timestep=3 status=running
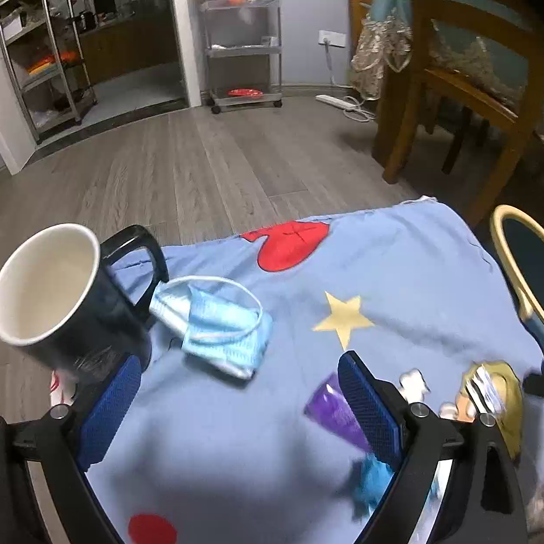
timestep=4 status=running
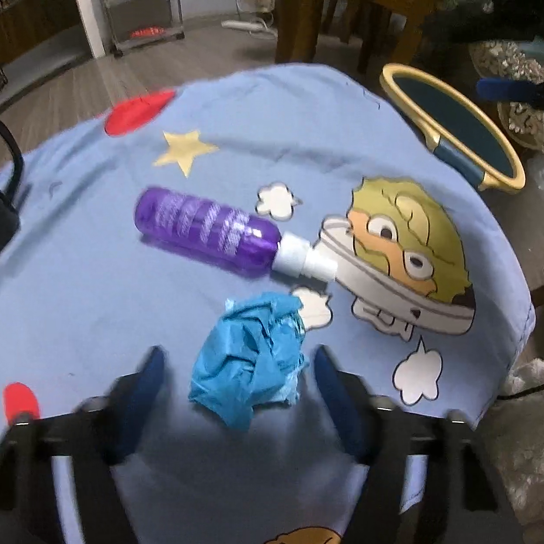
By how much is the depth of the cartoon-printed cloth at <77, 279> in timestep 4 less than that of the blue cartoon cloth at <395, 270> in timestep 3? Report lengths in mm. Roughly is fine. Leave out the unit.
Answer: 83
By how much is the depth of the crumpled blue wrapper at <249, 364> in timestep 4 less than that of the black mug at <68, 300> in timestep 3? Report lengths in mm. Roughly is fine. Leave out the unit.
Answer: 34
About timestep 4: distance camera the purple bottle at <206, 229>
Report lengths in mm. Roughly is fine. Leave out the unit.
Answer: 146
